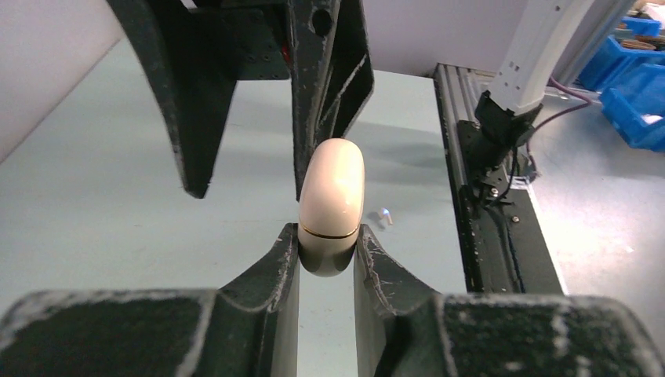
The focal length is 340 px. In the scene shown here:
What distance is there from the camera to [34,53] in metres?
0.547

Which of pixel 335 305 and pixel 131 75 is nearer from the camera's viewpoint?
pixel 335 305

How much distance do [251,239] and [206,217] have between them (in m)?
0.075

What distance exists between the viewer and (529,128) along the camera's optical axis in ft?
1.661

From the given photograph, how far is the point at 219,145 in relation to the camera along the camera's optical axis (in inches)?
7.58

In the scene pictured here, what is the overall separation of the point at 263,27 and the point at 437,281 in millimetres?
408

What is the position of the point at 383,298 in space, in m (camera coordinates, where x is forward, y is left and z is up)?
(0.078, -0.011, -0.025)

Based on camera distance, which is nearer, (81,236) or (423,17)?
(81,236)

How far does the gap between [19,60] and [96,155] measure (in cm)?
18.4

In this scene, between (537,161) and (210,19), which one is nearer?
(210,19)

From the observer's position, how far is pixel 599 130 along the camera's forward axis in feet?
2.367

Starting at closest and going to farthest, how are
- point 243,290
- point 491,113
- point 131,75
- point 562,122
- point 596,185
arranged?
point 243,290, point 491,113, point 596,185, point 131,75, point 562,122

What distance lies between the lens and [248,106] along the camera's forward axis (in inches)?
25.45

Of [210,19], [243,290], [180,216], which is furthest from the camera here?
[180,216]

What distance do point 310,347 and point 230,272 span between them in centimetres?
14.1

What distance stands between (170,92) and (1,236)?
467 millimetres

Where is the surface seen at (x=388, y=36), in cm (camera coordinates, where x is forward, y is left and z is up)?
(77.3, -12.3, 35.0)

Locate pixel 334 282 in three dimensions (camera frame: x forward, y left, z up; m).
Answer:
(0.451, 0.001, -0.125)

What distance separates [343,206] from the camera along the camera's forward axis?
0.112m

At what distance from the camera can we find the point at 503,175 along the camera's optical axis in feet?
1.943

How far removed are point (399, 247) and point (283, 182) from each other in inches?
8.18

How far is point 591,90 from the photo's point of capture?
0.801 m

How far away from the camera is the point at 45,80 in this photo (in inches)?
22.45
